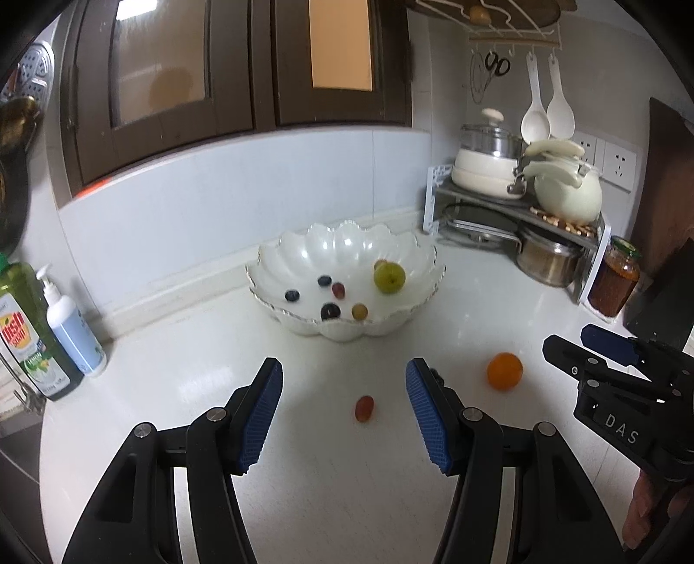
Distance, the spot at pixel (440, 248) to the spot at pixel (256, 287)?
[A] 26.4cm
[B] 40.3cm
B

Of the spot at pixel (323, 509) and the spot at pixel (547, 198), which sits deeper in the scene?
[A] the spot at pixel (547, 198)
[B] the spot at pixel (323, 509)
A

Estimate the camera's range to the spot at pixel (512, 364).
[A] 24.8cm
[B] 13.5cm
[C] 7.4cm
A

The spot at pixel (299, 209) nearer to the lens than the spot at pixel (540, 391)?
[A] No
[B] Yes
A

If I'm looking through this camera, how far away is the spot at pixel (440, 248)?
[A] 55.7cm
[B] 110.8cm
A

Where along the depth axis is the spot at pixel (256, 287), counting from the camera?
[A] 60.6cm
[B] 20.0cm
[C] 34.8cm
C

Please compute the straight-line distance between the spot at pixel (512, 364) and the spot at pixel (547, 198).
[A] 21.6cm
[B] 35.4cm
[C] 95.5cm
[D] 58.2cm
B

